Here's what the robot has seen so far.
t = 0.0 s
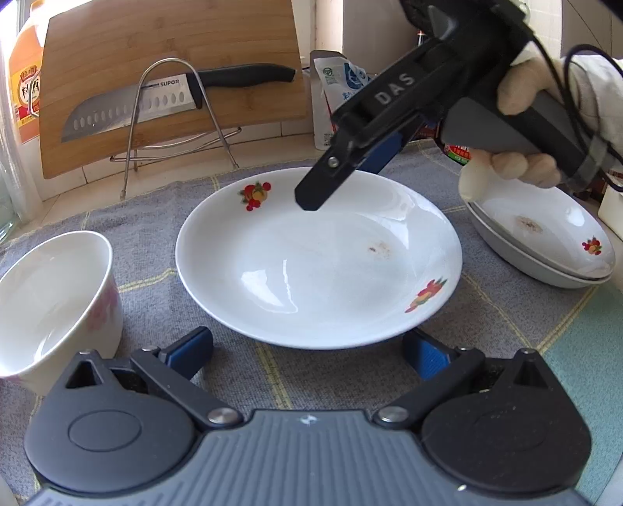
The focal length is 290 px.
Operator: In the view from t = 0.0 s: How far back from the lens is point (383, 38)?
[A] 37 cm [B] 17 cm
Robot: [A]
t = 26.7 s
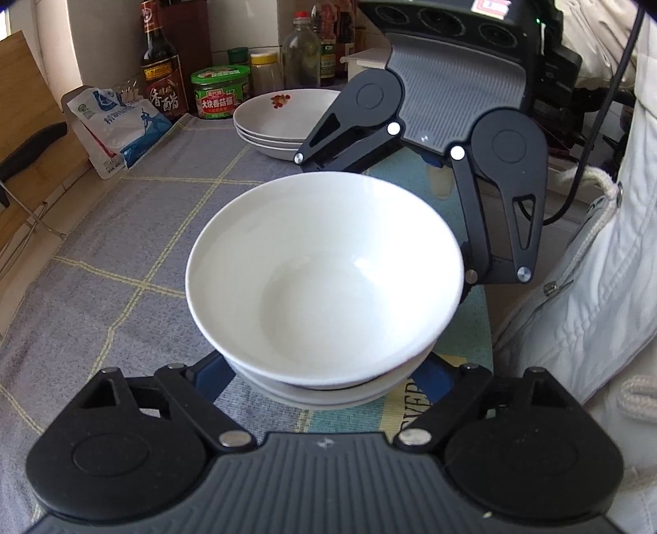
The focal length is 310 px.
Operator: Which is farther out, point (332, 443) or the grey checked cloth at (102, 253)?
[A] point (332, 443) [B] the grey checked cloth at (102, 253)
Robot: [B]
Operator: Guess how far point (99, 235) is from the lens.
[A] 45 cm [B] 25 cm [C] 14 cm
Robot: [B]
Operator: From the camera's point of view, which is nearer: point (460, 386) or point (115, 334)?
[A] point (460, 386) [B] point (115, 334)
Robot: [A]
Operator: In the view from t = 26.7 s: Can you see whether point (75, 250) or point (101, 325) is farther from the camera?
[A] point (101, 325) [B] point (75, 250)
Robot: [B]
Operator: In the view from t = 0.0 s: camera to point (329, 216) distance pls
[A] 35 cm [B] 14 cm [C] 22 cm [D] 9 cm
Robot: [C]
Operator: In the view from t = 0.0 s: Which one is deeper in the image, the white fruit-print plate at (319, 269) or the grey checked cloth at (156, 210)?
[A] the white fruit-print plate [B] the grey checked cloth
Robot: [B]
